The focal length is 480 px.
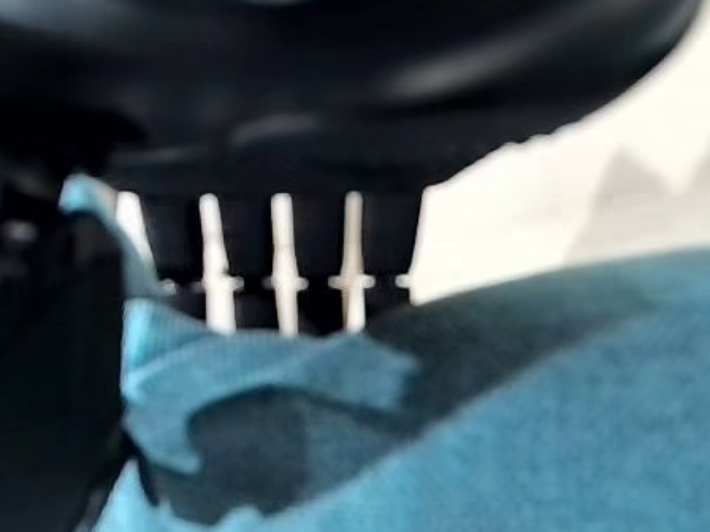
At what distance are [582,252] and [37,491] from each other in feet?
1.357

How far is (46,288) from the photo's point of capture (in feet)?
0.200

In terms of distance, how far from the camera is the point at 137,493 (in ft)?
0.315

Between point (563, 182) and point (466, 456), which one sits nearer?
point (466, 456)

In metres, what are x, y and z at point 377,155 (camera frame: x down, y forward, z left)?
(-0.017, 0.075, -0.003)

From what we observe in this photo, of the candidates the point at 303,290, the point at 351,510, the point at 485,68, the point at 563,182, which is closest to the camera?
the point at 485,68

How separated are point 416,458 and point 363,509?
1.4 cm

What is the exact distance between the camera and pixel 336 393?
102 mm

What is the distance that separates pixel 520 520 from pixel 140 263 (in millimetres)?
93

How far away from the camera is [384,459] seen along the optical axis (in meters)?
0.094

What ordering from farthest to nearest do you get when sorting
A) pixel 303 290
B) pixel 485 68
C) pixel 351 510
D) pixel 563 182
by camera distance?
pixel 563 182, pixel 303 290, pixel 351 510, pixel 485 68

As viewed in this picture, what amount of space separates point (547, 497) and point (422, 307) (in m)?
0.045

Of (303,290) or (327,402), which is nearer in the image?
(327,402)

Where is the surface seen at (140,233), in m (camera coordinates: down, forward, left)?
(-0.008, 0.113, 0.053)

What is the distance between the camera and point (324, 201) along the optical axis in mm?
116

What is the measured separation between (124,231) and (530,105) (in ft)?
0.238

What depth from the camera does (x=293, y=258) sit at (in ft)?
0.455

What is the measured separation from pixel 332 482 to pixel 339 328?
0.049 meters

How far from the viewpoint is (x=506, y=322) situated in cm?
10.5

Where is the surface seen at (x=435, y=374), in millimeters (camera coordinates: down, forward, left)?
(23, 101, -17)

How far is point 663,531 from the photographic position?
0.273 feet

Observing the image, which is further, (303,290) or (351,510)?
(303,290)

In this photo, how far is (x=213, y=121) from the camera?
0.057 metres
